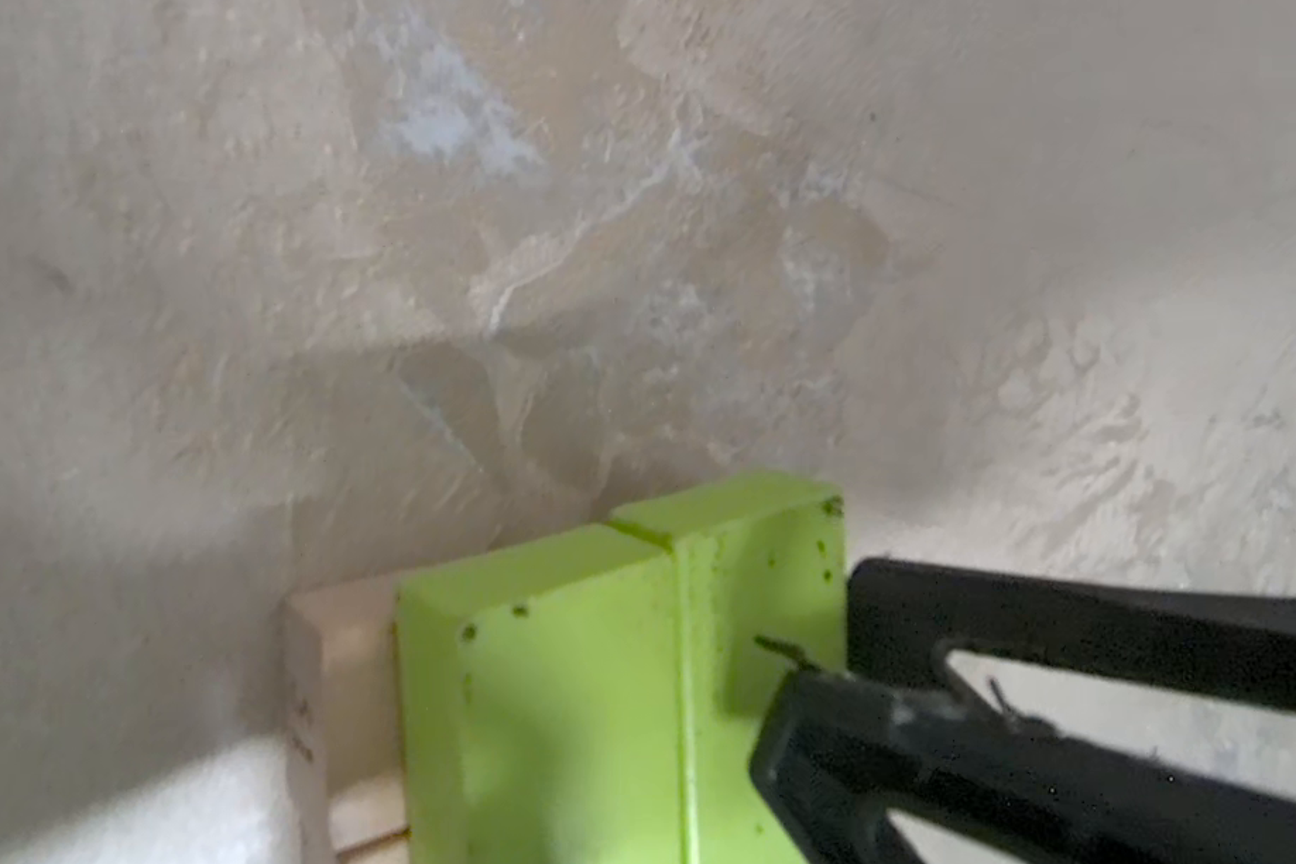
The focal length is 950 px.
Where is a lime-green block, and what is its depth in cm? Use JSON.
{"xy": [532, 633], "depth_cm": 10.2}
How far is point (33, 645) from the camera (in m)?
0.103
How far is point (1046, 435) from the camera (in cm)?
20.7
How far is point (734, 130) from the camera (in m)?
0.152
